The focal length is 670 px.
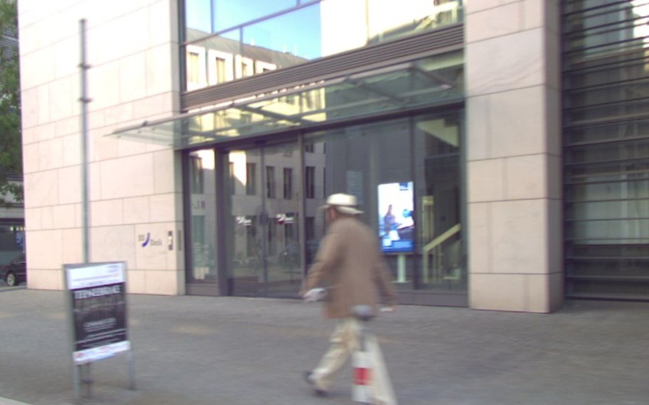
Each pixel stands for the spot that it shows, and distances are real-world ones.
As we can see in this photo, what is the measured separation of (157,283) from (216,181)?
111 inches

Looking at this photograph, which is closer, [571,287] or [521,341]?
[521,341]

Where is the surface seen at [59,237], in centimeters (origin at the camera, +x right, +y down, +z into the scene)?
(-743, 92, 1795)

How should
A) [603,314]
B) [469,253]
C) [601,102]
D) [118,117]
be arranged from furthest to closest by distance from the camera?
[469,253], [118,117], [601,102], [603,314]

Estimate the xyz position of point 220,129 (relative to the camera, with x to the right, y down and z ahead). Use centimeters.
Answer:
(-238, -159, 1496)

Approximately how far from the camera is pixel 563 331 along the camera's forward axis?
9174 mm

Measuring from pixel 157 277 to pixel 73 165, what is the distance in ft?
14.6

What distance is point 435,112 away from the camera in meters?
11.8

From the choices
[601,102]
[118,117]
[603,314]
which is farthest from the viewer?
[118,117]

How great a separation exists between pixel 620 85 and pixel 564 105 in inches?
32.0

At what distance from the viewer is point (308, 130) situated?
12.9 metres

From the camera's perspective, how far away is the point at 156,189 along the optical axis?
1565 cm

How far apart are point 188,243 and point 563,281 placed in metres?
8.36

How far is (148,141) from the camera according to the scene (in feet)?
51.9

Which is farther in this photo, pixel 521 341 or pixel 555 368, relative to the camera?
pixel 521 341

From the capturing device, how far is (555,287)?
1039 cm

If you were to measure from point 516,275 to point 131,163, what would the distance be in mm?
9759

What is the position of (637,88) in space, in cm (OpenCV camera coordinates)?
(467, -164, 1078)

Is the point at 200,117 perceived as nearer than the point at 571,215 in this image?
No

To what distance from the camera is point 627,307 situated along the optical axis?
1052 cm

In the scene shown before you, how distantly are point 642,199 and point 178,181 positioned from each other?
30.6 feet

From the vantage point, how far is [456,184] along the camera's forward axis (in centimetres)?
3176

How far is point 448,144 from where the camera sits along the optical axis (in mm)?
32373
